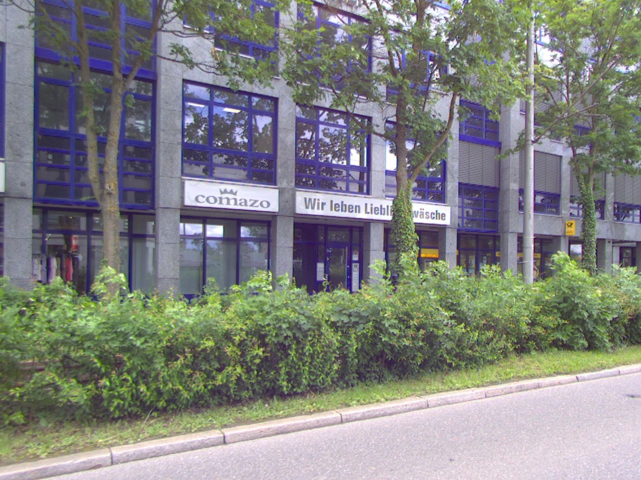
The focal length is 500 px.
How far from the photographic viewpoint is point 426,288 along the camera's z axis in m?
7.27

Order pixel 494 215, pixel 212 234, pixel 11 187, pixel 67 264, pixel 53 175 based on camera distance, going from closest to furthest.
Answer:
pixel 11 187, pixel 53 175, pixel 67 264, pixel 212 234, pixel 494 215

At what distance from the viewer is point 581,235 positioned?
59.2ft

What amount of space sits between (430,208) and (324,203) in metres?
4.83

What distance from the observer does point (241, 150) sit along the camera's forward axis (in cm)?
1597

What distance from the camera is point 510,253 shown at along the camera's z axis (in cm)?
2210

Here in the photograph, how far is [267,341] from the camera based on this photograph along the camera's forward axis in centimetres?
533

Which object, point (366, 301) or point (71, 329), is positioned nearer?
point (71, 329)

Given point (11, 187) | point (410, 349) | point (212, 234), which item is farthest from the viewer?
point (212, 234)

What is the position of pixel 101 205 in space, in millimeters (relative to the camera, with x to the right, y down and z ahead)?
(-4327, -647, 9945)

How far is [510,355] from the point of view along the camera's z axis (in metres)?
7.36

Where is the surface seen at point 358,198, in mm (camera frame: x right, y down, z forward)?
(1353, -1410, 17797)

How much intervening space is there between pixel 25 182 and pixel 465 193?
53.6 feet

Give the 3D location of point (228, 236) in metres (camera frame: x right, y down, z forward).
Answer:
(-3.34, -0.11, 18.29)

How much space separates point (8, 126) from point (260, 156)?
6879mm

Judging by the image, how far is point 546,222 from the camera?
23404 mm

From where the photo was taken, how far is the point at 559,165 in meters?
24.0

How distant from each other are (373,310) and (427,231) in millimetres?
20346

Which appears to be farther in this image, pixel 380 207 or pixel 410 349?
pixel 380 207

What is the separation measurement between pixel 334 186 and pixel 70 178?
827 centimetres

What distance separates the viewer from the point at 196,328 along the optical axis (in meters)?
5.17

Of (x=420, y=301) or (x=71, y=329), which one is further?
(x=420, y=301)

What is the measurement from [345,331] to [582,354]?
172 inches
